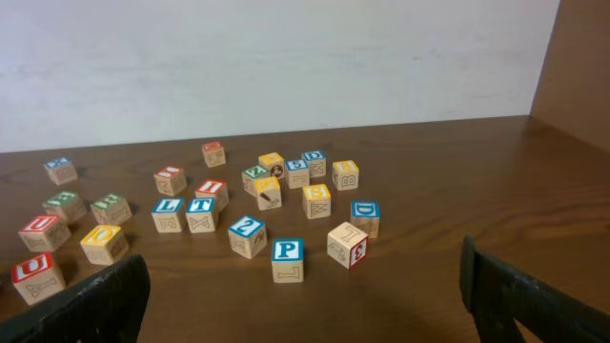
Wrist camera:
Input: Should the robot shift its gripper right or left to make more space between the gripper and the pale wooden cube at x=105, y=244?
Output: right
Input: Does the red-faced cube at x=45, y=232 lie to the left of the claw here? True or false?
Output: true
